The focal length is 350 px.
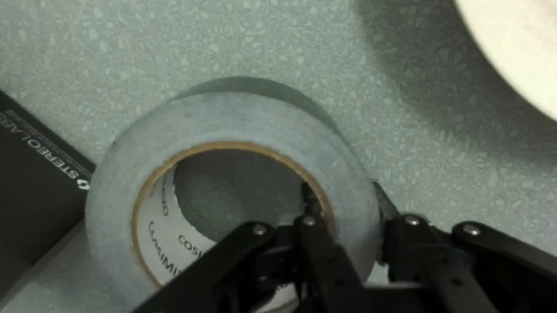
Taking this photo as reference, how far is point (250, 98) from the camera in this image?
0.120m

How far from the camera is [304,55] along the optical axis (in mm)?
176

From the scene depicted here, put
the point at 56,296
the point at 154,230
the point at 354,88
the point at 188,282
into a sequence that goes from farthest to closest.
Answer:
the point at 56,296
the point at 354,88
the point at 154,230
the point at 188,282

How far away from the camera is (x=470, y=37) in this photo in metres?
0.171

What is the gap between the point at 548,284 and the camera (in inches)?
3.76

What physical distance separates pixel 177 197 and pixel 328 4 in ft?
0.429

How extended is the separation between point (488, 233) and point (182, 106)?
0.367 ft

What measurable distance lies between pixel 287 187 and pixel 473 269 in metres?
0.105

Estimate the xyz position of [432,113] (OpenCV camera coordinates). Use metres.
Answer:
(0.081, -0.023, 0.185)

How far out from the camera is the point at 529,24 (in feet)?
0.520

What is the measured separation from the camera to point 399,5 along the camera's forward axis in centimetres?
16.7

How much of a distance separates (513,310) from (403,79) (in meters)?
0.113

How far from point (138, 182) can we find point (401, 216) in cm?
9.9

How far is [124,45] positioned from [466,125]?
0.182 m

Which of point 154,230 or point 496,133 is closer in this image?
point 154,230

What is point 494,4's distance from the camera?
149 millimetres

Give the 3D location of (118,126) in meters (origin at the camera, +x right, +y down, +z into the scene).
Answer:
(-0.087, -0.016, 0.190)

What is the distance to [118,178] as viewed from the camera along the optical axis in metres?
0.129

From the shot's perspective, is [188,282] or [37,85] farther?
[37,85]

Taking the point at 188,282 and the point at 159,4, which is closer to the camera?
the point at 188,282

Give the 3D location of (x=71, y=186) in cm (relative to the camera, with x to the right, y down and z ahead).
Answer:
(-10.2, 1.5, 17.2)

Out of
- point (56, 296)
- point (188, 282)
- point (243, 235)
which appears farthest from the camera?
point (56, 296)

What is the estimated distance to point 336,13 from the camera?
0.552 feet
